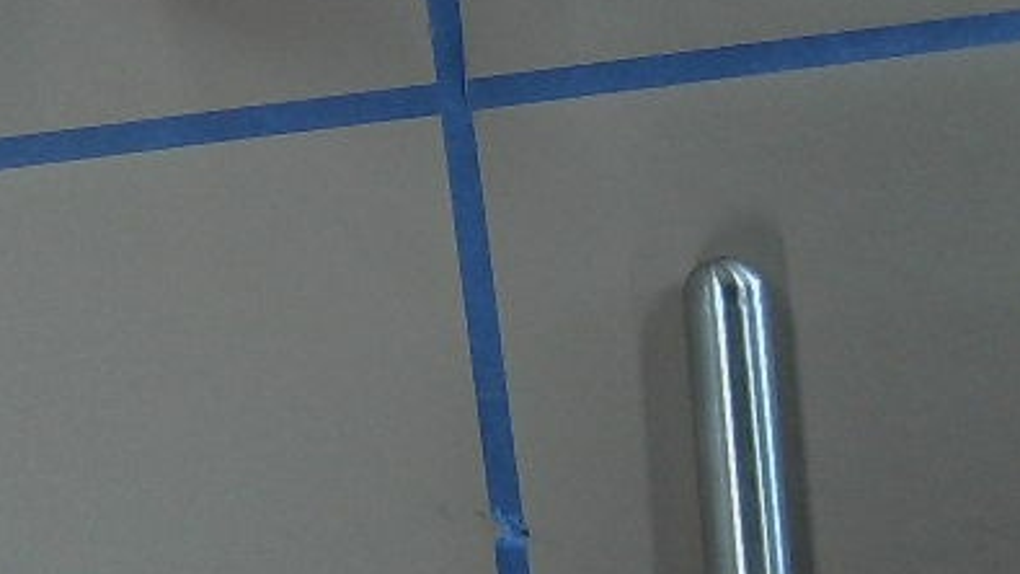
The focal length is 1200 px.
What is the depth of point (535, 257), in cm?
37.1
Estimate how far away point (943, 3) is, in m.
0.368
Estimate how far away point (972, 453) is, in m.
0.368
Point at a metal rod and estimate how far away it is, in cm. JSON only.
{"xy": [729, 316], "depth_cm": 35.6}
